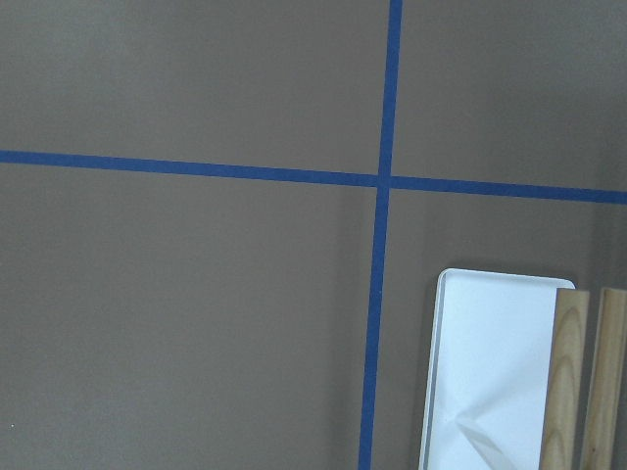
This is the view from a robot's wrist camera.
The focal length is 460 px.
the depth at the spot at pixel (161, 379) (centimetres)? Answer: 36.7 cm
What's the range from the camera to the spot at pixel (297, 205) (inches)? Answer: 14.4 in
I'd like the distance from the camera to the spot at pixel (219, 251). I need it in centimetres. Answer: 36.7 cm
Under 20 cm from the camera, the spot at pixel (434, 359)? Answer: no
